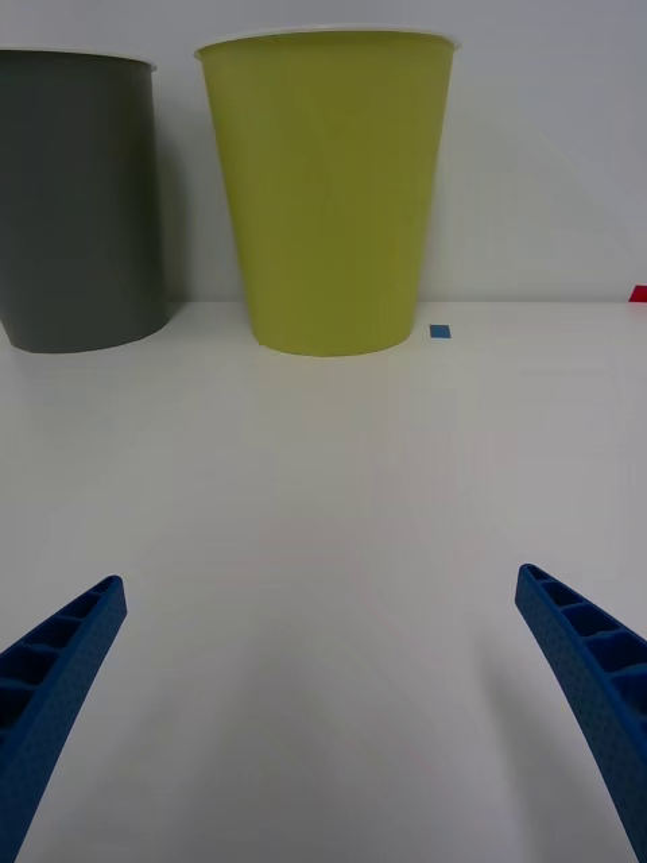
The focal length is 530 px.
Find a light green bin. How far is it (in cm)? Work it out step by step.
Location: (329, 169)
Edges: (326, 30), (326, 355)
Size in pixels = 355 - 30 = 325 px
True size ≈ 22.8 cm
Depth = focal length * true size / size in pixels = 530 * 22.8 / 325 = 37.2 cm
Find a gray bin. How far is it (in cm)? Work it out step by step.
Location: (80, 220)
Edges: (83, 54), (83, 349)
Size in pixels = 349 - 54 = 295 px
True size ≈ 23.3 cm
Depth = focal length * true size / size in pixels = 530 * 23.3 / 295 = 41.9 cm
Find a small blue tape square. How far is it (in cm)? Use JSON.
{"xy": [437, 331], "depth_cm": 51.8}
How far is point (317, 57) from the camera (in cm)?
34.0
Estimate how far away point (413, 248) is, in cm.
44.4
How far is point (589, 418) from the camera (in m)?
0.354
